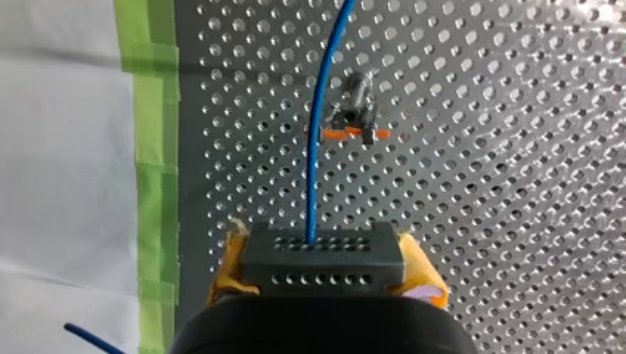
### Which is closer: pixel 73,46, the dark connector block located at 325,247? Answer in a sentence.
The dark connector block located at 325,247 is closest.

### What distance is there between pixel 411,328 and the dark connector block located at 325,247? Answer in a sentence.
It comes to 45mm.

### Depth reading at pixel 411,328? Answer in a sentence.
I'd say 76mm.

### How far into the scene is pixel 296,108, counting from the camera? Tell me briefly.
Close to 372mm.

